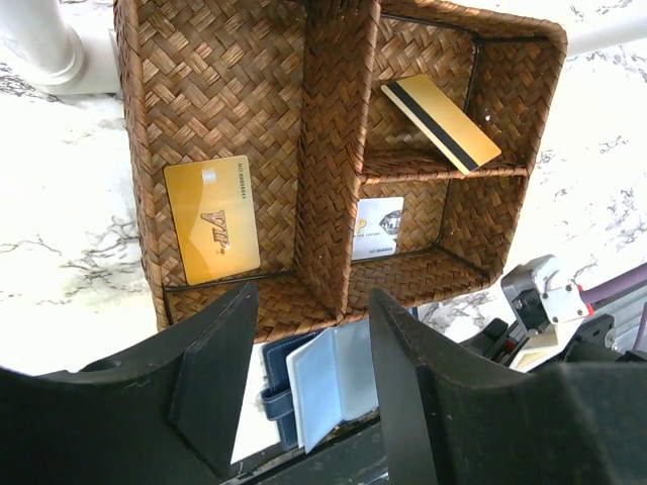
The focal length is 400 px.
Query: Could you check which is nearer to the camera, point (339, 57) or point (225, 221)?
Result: Point (339, 57)
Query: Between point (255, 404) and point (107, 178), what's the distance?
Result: Roughly 206mm
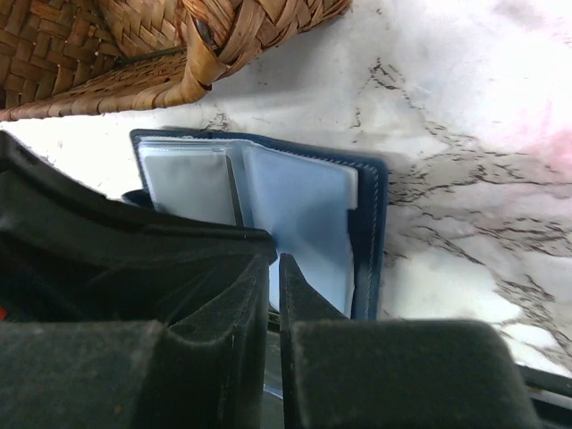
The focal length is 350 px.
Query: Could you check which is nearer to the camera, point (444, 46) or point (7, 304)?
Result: Point (7, 304)
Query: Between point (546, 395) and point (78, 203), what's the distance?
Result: Roughly 202mm
